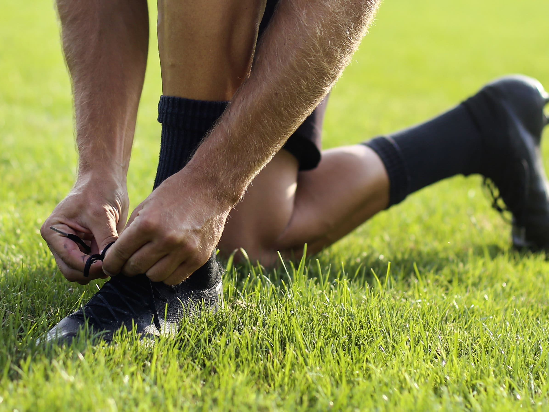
How distant is the black sock at [179, 154] from the black soccer cleat at [142, 306]?
14.8 cm.
What's the distance from my viewpoint to the black soccer cleat at [142, 306]?
100.5 cm.
How far back from the lens is the black sock at [179, 154]?
104.7 cm.
